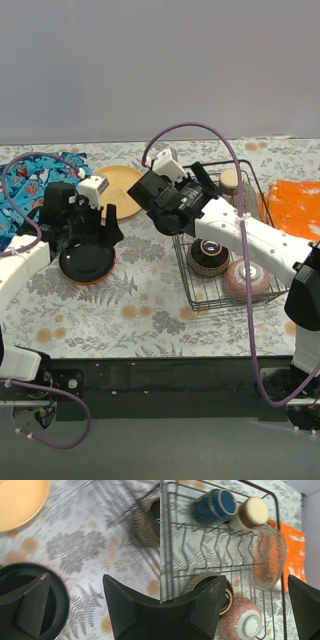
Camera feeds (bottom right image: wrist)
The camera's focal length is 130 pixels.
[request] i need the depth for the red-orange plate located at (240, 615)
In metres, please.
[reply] 0.305 m, roughly.
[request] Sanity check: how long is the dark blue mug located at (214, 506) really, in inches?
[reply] Around 3.8 in long.
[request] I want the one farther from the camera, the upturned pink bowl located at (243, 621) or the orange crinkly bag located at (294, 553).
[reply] The orange crinkly bag, by depth.
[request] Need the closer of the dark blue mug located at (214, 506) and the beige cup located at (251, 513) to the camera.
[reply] It's the dark blue mug.
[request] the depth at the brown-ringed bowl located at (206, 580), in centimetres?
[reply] The brown-ringed bowl located at (206, 580) sits about 26.4 cm away.
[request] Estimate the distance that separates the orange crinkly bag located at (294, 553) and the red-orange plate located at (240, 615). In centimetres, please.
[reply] Straight line: 31.0 cm.
